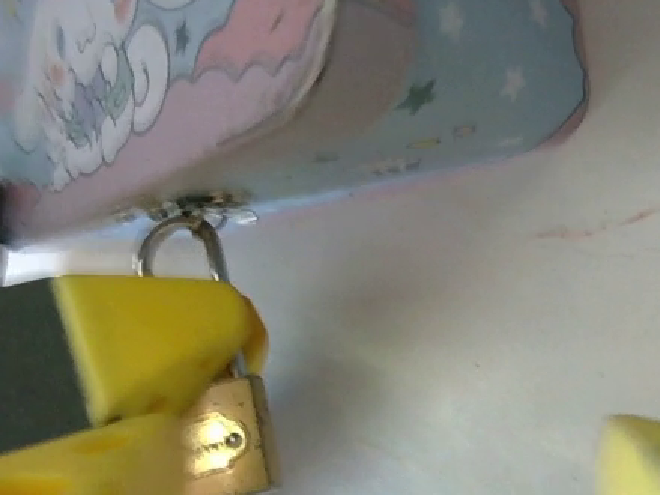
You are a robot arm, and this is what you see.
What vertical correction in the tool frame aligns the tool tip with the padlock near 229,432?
Down by 1.0 inches.
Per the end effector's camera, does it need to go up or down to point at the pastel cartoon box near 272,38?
Up.
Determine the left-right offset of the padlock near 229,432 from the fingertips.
Left by 1.4 inches.
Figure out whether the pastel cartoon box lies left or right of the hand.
Left.
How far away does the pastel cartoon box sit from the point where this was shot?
3.4 inches.
